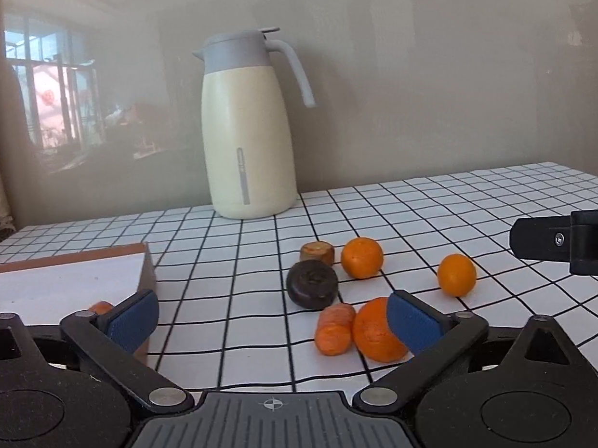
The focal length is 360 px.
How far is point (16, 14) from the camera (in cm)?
54.3
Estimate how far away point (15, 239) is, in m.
0.552
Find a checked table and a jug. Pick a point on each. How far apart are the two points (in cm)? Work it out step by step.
Checked table: at (491, 211), depth ≈ 42.5 cm
Jug: at (247, 143), depth ≈ 49.1 cm
Difference across the image ≈ 34.3 cm
Depth difference = 49.1 − 42.5 = 6.6 cm
Total distance = √(difference across the image² + depth difference²) = √(34.3² + 6.6²) = 34.9 cm
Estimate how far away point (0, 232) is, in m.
0.617
